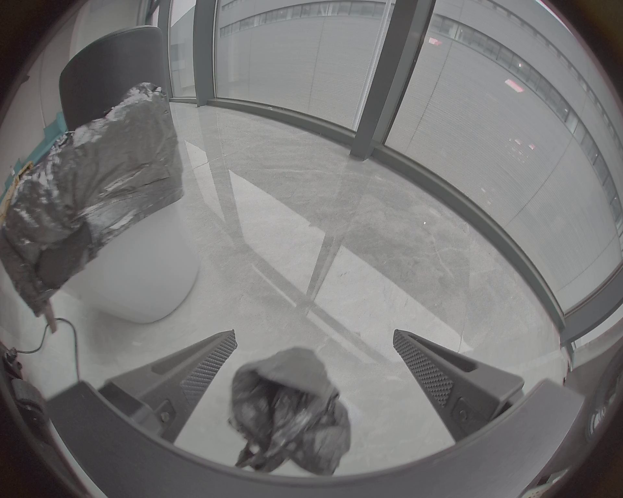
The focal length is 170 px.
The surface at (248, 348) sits 0.20m from the camera.
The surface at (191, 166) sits 0.41m from the camera.
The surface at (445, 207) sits 0.50m from the camera.
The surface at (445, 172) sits 0.51m from the camera.
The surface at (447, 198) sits 0.51m from the camera.
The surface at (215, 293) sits 0.23m from the camera.
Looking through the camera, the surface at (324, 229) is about 0.33m away.
